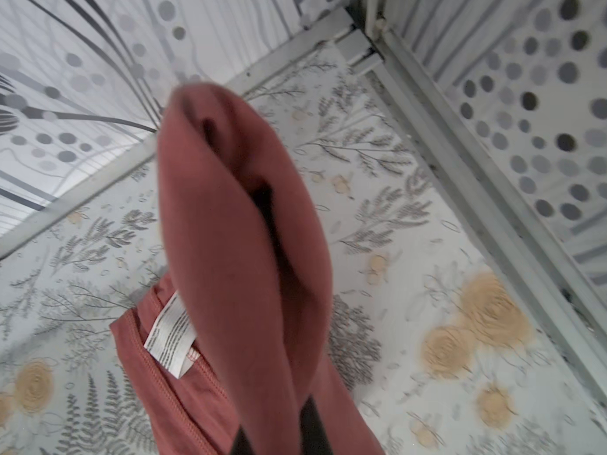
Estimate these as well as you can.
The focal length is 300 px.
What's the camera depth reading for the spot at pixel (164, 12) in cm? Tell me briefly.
Approximately 20.6 cm.

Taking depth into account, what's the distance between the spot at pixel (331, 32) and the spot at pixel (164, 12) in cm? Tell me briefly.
Close to 14.8 cm.

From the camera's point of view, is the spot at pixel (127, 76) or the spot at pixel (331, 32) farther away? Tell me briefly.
The spot at pixel (331, 32), by depth.

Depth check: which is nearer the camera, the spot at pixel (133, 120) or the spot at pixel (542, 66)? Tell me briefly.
Closer: the spot at pixel (542, 66)

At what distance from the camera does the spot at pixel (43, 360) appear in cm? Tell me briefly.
I'd say 23.6 cm.

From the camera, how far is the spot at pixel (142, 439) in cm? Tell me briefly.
It's about 21.4 cm away.

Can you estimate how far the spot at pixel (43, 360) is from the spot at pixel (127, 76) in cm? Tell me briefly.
About 23.7 cm.

